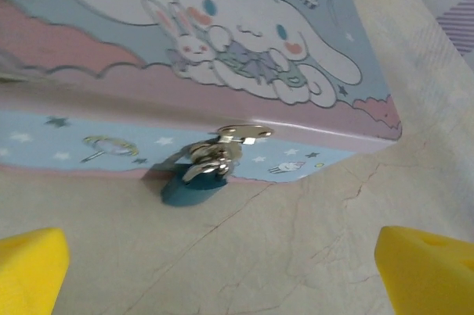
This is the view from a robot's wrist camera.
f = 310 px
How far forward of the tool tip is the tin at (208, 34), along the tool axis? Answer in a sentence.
Counting only the direction the gripper points, the tin at (208, 34) is ahead of the jaw tips by 0.043 m.
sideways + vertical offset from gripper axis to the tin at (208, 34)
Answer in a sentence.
The alignment correction needed for the tin at (208, 34) in the gripper frame is 0.004 m to the left and 0.055 m up.
